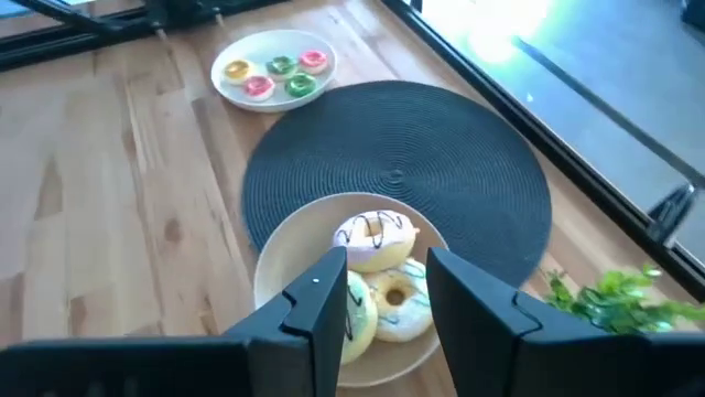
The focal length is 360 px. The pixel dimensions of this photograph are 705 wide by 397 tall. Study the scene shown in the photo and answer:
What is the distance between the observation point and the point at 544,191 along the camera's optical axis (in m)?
0.447

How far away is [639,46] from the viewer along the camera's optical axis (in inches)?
79.93

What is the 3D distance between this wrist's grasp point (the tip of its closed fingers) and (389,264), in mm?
231

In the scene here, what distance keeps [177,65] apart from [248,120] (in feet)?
0.652

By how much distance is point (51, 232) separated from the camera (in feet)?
1.391

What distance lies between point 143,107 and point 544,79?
76.61 inches

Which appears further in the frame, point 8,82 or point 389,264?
point 8,82

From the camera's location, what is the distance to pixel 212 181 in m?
0.464

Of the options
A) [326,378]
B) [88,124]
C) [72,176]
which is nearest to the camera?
[326,378]

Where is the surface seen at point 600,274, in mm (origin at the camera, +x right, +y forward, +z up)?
(266, 386, -80)

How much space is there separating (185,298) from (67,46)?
55.1cm

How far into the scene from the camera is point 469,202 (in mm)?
439

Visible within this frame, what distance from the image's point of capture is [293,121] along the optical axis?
52.1 centimetres

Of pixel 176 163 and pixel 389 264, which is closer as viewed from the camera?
pixel 389 264

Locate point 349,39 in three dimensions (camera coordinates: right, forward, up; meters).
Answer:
(-0.014, 0.638, 0.289)

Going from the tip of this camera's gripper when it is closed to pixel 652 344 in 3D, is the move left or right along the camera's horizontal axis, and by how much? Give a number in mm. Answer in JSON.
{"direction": "right", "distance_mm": 19}

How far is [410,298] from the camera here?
0.338 metres

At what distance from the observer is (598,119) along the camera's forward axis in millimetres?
1714

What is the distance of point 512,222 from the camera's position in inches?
16.63

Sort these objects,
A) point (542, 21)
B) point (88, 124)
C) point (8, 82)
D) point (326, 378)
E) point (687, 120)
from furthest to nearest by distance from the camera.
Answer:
point (542, 21) → point (687, 120) → point (8, 82) → point (88, 124) → point (326, 378)

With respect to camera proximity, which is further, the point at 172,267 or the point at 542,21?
the point at 542,21

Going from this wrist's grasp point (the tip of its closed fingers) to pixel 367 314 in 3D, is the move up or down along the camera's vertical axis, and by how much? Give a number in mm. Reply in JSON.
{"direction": "down", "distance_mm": 79}

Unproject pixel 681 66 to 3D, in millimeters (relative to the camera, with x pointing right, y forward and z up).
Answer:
(1763, 1925, 728)

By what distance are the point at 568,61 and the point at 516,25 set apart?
16.27 inches

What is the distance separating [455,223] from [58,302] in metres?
0.446

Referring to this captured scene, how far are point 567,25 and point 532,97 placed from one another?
29.70 inches

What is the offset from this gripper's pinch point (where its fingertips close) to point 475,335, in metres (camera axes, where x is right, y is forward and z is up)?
(0.014, -0.036, -0.009)
